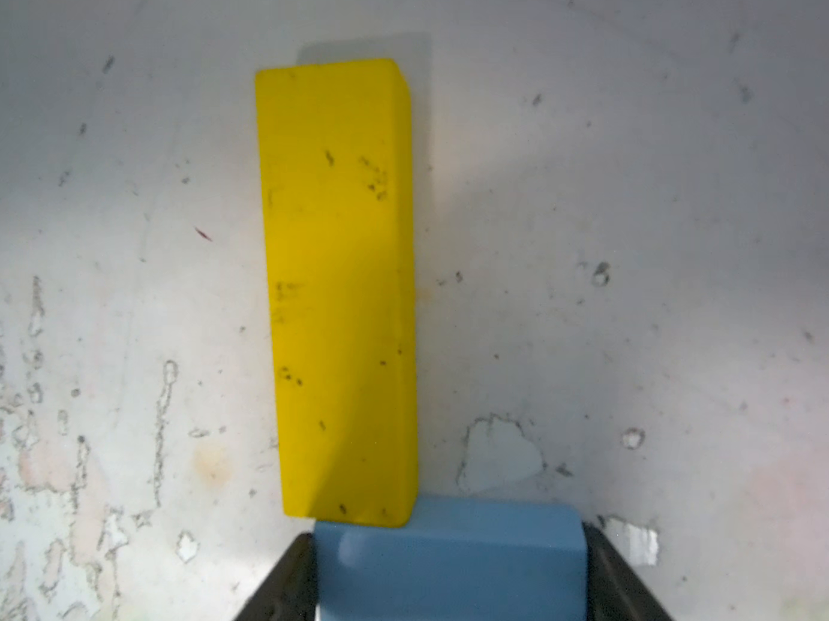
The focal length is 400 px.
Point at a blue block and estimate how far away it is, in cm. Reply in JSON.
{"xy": [469, 583], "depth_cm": 8.5}
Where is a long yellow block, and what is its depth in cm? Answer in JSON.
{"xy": [333, 111], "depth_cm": 7.8}
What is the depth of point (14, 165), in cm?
11.0
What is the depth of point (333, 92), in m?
0.08
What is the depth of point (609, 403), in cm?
9.0
